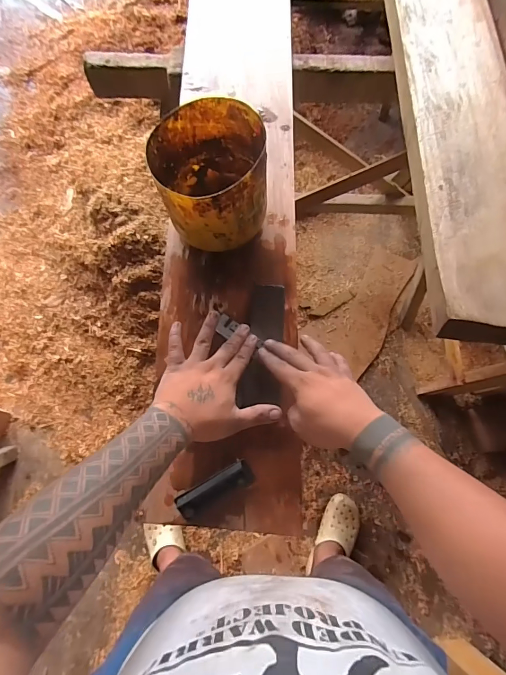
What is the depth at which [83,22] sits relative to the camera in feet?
7.06

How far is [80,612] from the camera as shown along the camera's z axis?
1.27 metres

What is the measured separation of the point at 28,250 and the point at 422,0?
5.329 ft

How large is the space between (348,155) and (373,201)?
24.8cm

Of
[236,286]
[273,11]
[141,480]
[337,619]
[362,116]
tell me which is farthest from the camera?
[362,116]

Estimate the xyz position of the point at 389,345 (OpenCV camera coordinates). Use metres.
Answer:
(0.577, 0.035, 1.600)

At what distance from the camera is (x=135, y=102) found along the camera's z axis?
1.83 meters

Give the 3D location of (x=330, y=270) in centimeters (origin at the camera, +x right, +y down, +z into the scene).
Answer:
(34.7, -29.7, 169.5)

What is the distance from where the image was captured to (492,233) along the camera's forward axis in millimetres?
698

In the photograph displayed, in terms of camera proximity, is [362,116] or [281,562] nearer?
[281,562]

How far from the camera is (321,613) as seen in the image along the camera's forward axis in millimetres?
348

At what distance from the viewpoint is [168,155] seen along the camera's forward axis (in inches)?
23.11

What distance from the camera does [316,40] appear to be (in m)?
2.21

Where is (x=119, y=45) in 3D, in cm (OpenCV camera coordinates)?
(-67.3, -147.1, 191.3)

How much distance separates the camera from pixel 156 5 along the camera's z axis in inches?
82.14

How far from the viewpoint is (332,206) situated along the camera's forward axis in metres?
1.45

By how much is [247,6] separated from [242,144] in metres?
0.50

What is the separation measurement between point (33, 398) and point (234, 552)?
942 mm

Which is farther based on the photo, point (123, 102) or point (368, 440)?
point (123, 102)

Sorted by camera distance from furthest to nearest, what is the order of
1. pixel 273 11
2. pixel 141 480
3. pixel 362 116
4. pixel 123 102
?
pixel 362 116 > pixel 123 102 > pixel 273 11 > pixel 141 480

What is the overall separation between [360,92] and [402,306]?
35.59 inches

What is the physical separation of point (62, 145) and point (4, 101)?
1.779 feet

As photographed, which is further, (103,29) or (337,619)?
(103,29)
